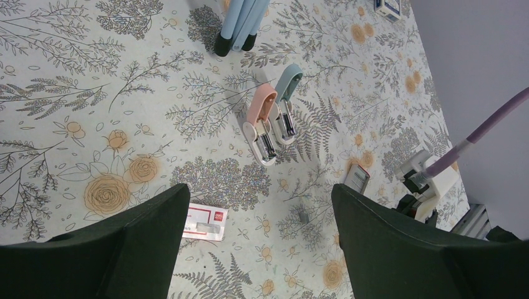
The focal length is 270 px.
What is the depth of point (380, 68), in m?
0.54
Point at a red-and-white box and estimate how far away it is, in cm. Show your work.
Pixel: (206, 217)
Opposite edges: (202, 239), (208, 206)
Size in the image = sqrt((208 - 202)^2 + (239 - 206)^2) = 34 px
True size: about 3.6 cm
Depth = focal length * true size / size in the image = 270 * 3.6 / 34 = 28.6 cm
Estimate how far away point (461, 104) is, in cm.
67.9
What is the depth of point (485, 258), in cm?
4.8
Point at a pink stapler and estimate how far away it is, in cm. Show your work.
Pixel: (256, 127)
Opposite edges: (243, 124), (270, 124)
Size in the image = 270 - 243 = 27 px
True size: about 3.5 cm
Depth = focal length * true size / size in the image = 270 * 3.5 / 27 = 35.0 cm
